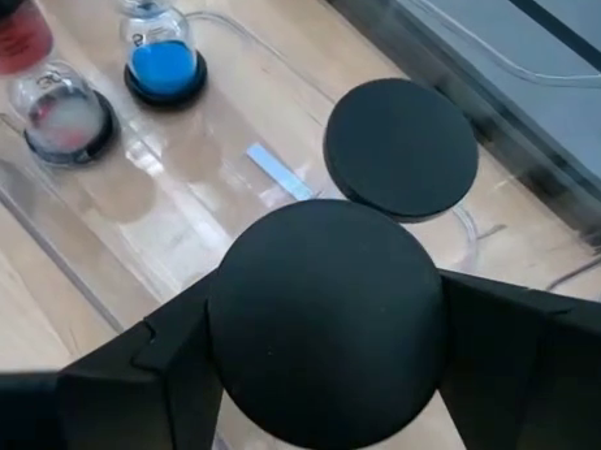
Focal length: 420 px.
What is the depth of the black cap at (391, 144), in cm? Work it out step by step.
True size ≈ 4.6 cm
Opposite edges: (331, 118), (472, 180)
Size in the image = √((472 - 331)² + (180 - 118)²) = 154 px
Distance from the camera = focal length · true size / size in the image = 420 · 4.6 / 154 = 12.5 cm
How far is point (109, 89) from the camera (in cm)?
24.5
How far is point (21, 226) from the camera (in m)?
0.213
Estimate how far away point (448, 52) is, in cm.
25.3
